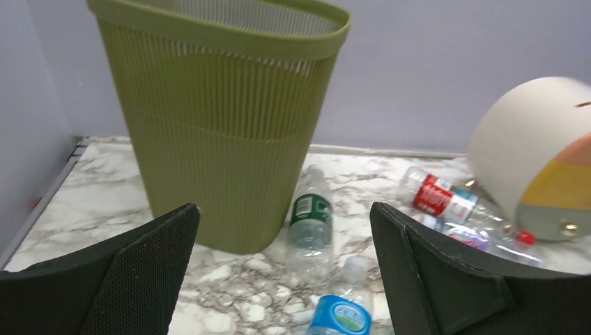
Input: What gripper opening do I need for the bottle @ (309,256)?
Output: 2.3 inches.
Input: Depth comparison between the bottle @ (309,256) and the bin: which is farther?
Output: The bottle.
